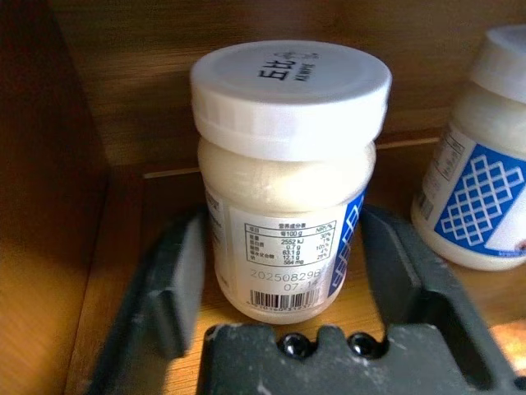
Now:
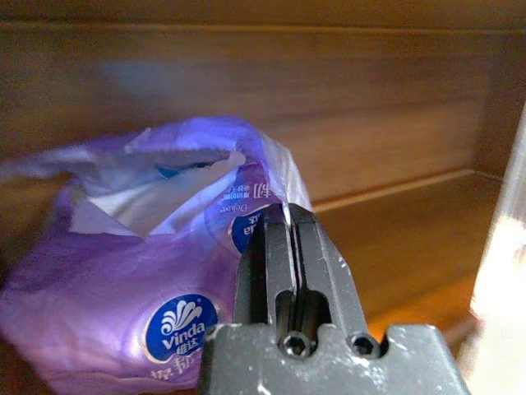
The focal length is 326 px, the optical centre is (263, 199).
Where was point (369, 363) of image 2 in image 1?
on the gripper
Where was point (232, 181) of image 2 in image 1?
out of view
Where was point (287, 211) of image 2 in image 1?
moved
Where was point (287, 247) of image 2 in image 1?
moved
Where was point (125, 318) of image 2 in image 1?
out of view
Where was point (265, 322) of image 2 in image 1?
on the gripper
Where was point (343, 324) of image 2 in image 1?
on the gripper
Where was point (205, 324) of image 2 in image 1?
out of view
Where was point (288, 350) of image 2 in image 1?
on the gripper
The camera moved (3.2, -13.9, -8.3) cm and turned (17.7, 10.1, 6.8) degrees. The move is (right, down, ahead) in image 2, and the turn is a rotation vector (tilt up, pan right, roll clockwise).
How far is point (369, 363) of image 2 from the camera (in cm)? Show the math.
Same point in image 1: it moves with the camera, so can't triangulate
Estimated depth ≈ 6.0 cm
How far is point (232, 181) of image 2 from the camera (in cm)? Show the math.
Same point in image 1: out of view, so can't triangulate
Estimated depth ≈ 12.6 cm
